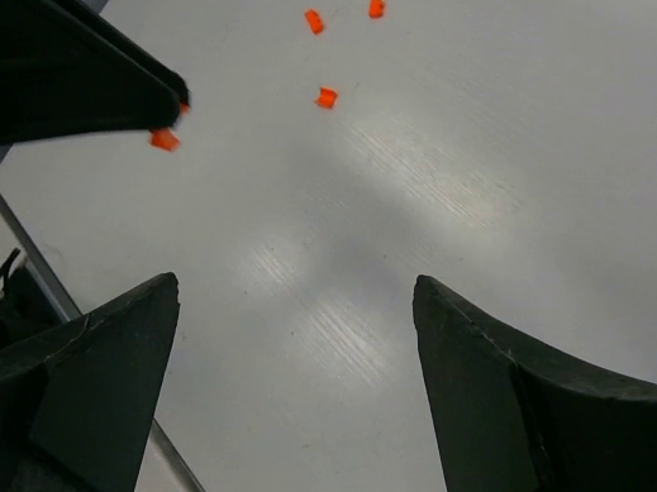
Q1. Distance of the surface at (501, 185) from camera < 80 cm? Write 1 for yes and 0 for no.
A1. 1

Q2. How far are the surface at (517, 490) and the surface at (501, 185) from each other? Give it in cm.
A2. 35.6 cm

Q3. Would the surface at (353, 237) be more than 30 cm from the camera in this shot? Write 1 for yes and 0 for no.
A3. 1

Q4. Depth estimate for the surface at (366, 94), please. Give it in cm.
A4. 45.9 cm

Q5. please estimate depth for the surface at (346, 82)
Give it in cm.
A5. 46.9 cm

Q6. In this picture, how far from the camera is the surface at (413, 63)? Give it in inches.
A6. 17.5 in

